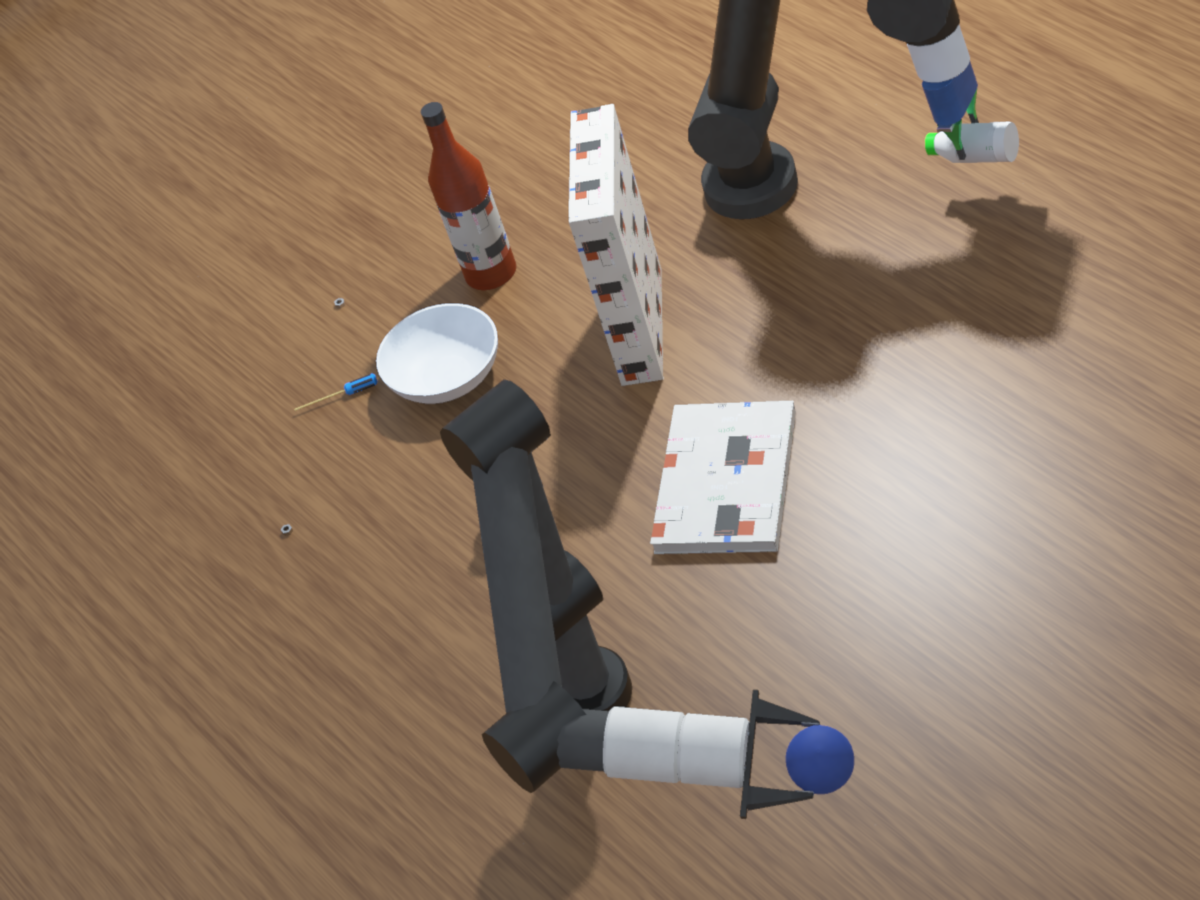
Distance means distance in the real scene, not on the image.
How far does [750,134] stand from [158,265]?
3.061 ft

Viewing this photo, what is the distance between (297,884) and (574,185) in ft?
2.997

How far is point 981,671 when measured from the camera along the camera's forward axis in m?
2.640

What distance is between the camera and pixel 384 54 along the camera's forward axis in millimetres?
3660

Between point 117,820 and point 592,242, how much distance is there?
35.68 inches

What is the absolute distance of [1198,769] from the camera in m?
2.494

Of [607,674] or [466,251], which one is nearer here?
[607,674]

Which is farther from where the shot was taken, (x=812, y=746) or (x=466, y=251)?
(x=466, y=251)

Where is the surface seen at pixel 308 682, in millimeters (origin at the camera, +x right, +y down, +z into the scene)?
(-358, 286, 2853)

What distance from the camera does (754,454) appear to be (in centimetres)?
290.5

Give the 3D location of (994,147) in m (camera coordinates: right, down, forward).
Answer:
(0.515, -0.395, 3.034)

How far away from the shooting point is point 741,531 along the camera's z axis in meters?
2.828

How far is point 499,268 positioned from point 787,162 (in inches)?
16.79

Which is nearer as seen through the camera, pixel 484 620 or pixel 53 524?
pixel 484 620

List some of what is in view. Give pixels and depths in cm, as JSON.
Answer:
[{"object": "screwdriver", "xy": [351, 387], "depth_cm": 315.8}, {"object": "bottle", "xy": [467, 207], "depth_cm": 313.3}]

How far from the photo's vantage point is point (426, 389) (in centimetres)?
313.8

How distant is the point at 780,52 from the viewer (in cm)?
344.3

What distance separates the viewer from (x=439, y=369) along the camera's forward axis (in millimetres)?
3158
